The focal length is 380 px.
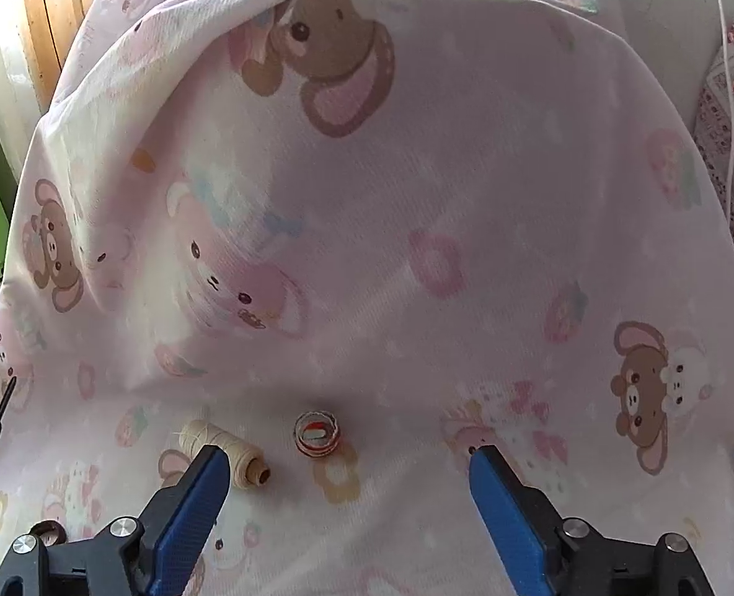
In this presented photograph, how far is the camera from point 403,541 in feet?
0.480

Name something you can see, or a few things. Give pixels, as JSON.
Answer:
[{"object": "dark hair band", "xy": [43, 531]}, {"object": "cream thread spool", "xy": [242, 465]}, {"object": "small red-and-white ring", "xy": [318, 435]}]

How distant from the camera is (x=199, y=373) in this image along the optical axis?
0.632 feet

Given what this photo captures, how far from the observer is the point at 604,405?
173 millimetres

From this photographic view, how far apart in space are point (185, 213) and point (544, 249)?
0.138 metres

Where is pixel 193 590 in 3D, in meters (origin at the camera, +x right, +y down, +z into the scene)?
(-0.083, 0.137, 0.127)

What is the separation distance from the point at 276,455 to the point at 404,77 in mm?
183

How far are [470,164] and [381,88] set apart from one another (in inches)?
1.40

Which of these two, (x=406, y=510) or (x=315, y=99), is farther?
(x=406, y=510)

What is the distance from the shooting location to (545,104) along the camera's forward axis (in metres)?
0.098

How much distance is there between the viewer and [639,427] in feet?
0.550

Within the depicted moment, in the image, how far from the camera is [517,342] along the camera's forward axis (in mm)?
153

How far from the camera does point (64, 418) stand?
20.9cm

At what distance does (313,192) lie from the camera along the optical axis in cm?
12.1

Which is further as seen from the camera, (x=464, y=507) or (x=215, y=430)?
(x=215, y=430)

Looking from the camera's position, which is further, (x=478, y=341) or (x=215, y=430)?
(x=215, y=430)

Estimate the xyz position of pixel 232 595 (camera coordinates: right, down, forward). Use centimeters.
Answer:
(-6.2, 13.5, 12.7)

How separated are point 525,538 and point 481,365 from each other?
98 millimetres
